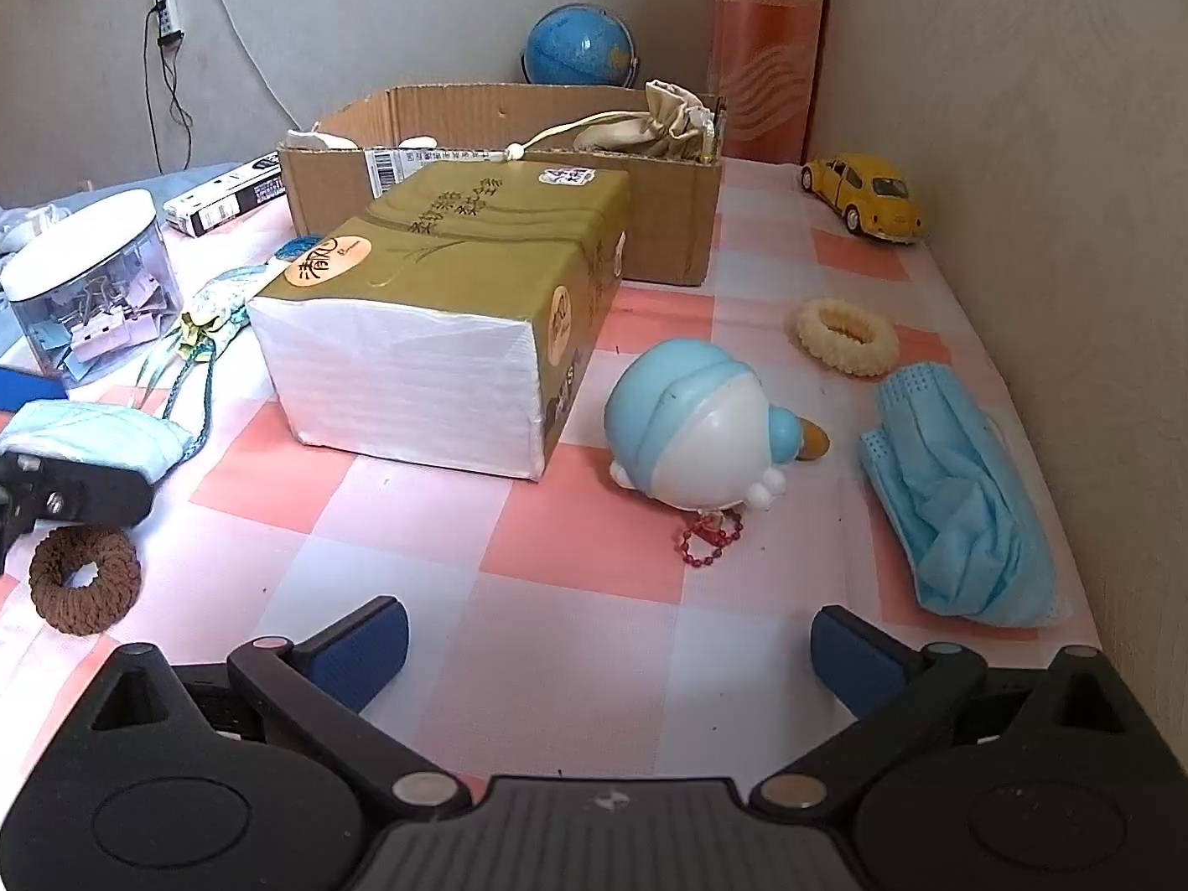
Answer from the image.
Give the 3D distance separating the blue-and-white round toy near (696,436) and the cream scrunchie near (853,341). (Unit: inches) About 4.4 inches
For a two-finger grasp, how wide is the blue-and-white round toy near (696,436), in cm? About 5.3 centimetres
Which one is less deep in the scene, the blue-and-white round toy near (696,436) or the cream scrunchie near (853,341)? The blue-and-white round toy
